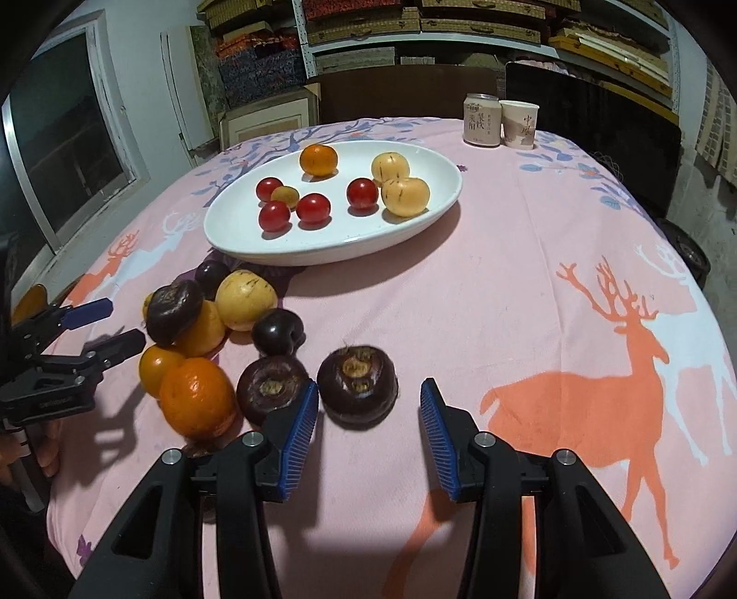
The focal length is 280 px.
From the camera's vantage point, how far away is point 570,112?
734mm

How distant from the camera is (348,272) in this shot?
210mm

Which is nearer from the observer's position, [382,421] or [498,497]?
[498,497]

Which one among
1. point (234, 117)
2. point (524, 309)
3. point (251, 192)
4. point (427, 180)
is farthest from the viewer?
point (234, 117)

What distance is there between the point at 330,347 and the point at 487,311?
0.328 ft

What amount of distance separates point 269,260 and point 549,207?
0.278 meters

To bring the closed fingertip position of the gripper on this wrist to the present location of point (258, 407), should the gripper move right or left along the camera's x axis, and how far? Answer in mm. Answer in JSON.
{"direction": "left", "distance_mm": 57}

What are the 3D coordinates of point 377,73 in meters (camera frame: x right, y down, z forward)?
(0.027, -1.102, 0.955)

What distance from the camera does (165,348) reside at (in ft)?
0.471

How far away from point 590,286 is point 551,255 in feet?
0.142

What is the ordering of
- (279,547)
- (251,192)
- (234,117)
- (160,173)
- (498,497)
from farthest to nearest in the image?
1. (234,117)
2. (160,173)
3. (251,192)
4. (279,547)
5. (498,497)

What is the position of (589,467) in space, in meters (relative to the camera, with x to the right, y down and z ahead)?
(0.112, 0.078, 0.097)

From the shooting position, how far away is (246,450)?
0.070 m

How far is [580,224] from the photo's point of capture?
0.217 m

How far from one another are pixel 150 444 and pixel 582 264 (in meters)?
0.346

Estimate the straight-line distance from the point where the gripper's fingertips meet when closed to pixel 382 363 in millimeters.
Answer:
15

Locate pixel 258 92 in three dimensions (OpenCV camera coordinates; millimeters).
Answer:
(-650, -1272, 1163)

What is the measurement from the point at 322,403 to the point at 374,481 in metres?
0.050

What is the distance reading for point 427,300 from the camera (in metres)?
0.182

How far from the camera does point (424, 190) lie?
21.6 centimetres

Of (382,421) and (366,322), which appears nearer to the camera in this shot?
(382,421)

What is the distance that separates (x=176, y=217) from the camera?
34.3cm

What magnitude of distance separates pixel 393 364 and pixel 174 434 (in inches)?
5.67

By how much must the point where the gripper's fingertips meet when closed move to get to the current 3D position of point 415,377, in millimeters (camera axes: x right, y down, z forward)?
(23, -3, 18)

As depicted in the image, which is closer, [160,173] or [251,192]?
[251,192]

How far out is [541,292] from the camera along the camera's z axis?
171 millimetres

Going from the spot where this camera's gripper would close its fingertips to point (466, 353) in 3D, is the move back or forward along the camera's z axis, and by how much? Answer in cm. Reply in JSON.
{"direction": "forward", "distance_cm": 2.3}
